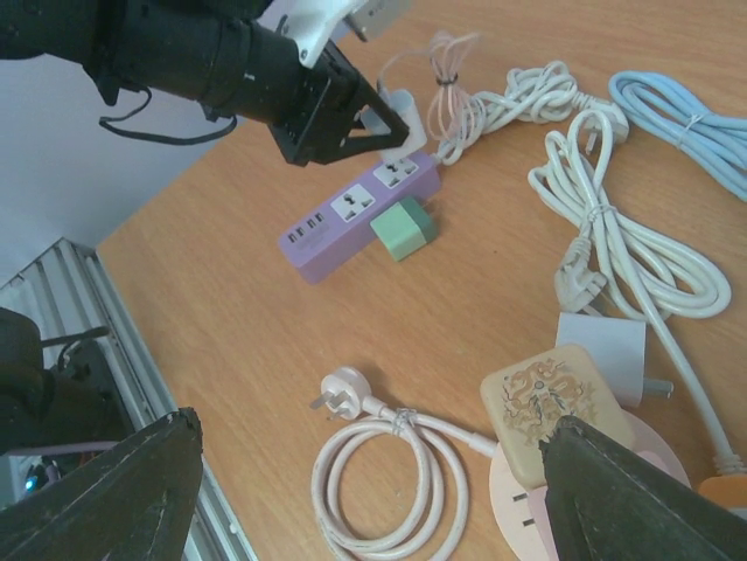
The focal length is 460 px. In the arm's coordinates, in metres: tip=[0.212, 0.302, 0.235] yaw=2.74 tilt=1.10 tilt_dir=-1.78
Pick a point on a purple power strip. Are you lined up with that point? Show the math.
Purple power strip: pixel (335, 230)
Where the gripper would land, going straight down: (498, 538)
Offset right in the image ≈ -0.105 m
Offset up in the image ≈ 0.240 m
Image right, in the arm's axes = (cos(yaw), sin(yaw)) = (cos(2.74), sin(2.74)) = (-0.920, 0.391)
Image up, in the arm's axes = (-sin(yaw), cos(yaw)) = (-0.391, -0.920)
Move = offset right · image right + offset up · image up = -0.105 · (-0.920, 0.391) + 0.240 · (-0.391, -0.920) = (0.003, -0.262) m
Target = tip + move = (0.212, 0.302) + (0.003, -0.262) = (0.215, 0.040) m
Distance to move = √(0.003² + (-0.262)²) = 0.262 m
Lined up (within 0.02 m)? 0.262 ≥ 0.02, so no
